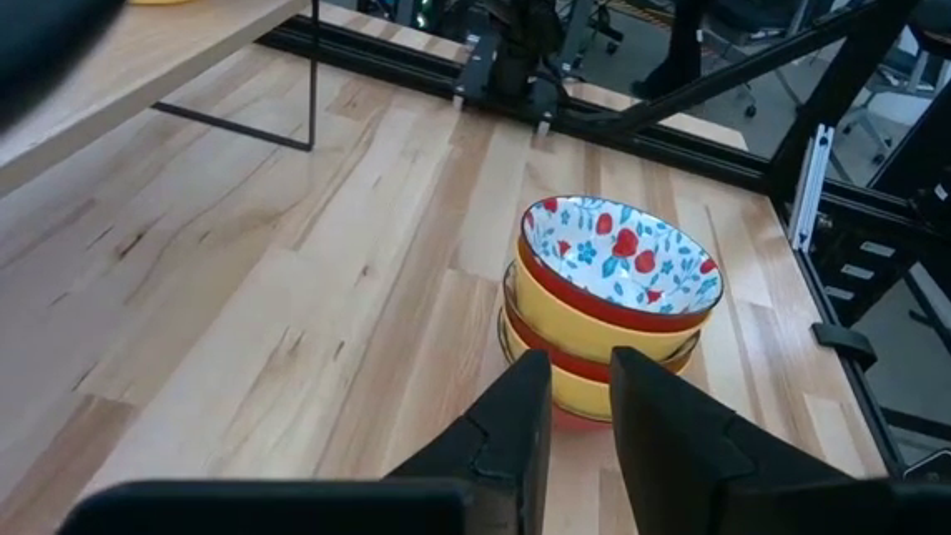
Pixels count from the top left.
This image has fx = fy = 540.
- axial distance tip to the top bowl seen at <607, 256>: 24.9 cm
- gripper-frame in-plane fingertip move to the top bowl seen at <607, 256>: 3.7 cm to the right, then 5.3 cm down
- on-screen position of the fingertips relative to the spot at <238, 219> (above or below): below
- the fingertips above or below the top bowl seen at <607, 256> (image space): below
